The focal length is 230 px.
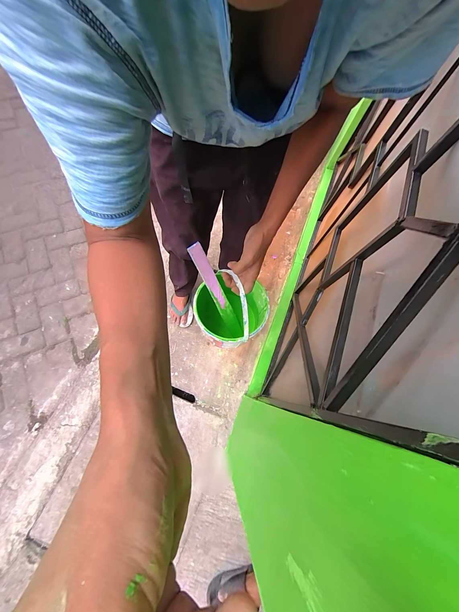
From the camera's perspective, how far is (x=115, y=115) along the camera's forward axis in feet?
0.570

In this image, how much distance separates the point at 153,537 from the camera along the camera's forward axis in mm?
81

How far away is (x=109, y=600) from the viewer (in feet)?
0.218

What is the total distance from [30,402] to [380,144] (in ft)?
5.640

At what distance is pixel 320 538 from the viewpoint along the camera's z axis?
8.39 inches

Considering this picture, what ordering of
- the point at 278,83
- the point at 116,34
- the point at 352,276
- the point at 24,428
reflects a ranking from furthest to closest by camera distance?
the point at 24,428 > the point at 352,276 > the point at 278,83 > the point at 116,34

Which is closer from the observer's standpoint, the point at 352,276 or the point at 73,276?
the point at 352,276

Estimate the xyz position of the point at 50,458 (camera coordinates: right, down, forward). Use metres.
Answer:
(-0.722, 0.614, 0.915)

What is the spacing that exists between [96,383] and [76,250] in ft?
2.634

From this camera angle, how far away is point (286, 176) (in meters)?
0.374

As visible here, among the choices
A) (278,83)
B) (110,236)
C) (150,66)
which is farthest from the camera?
(278,83)

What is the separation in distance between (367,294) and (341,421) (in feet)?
1.066

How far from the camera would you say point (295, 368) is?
0.712m

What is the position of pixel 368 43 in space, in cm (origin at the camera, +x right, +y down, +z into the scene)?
(12.7, -24.0, 20.8)

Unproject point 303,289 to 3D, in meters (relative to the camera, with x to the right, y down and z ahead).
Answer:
(0.304, -0.067, 0.933)

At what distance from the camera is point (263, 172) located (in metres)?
0.561

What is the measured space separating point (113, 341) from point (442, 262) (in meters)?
0.365

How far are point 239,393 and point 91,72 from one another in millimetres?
1001

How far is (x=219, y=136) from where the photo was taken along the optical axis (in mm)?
318

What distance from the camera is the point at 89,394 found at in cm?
101.0

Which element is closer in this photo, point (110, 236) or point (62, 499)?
point (110, 236)

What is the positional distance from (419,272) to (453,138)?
216 millimetres

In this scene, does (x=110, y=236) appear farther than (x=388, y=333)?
No
